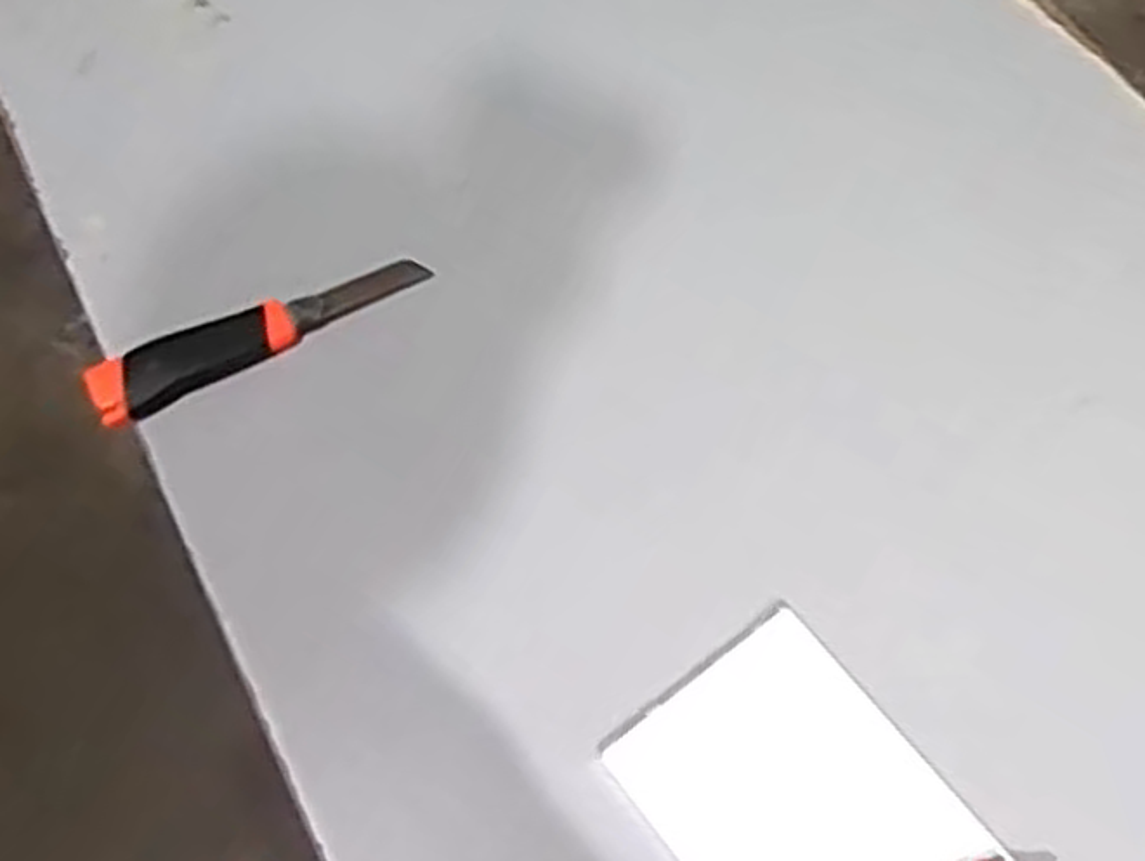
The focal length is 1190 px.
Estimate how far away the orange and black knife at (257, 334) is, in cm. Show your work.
Opposite edges: (91, 404), (419, 264)
Actual span across the view ≈ 21.1 cm
Span in the image = √((419 − 91)² + (404 − 264)²) = 357 px
Depth = focal length × actual span / span in the image = 1190 × 21.1 / 357 = 70.3 cm
